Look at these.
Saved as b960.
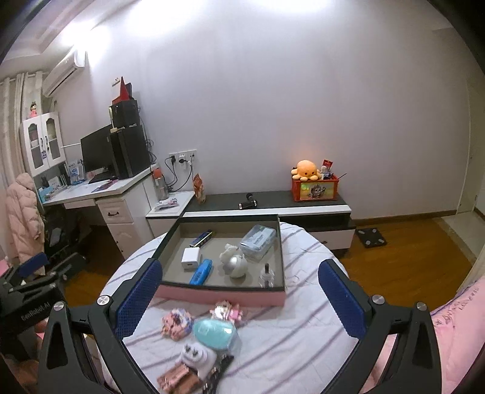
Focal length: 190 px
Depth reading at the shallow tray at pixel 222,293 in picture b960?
about 297 mm
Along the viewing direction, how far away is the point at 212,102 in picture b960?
about 1230 mm
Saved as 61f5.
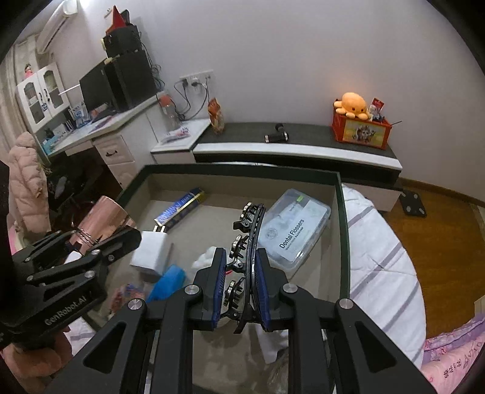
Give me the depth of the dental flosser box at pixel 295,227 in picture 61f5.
about 178 mm
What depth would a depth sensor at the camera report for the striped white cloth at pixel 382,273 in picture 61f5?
about 155 mm
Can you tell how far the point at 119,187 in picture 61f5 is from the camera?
about 1625 mm
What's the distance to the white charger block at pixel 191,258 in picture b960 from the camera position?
about 408 mm
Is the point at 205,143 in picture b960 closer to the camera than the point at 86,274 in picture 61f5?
no
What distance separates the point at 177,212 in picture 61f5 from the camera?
about 241 mm
